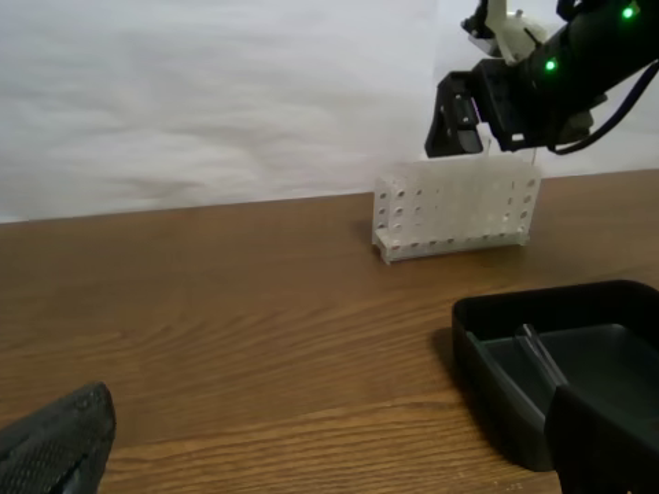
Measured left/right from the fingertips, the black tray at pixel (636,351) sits 9.5 in right.
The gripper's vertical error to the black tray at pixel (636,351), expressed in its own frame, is 6.5 in down.
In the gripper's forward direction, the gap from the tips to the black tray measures 9.1 in.
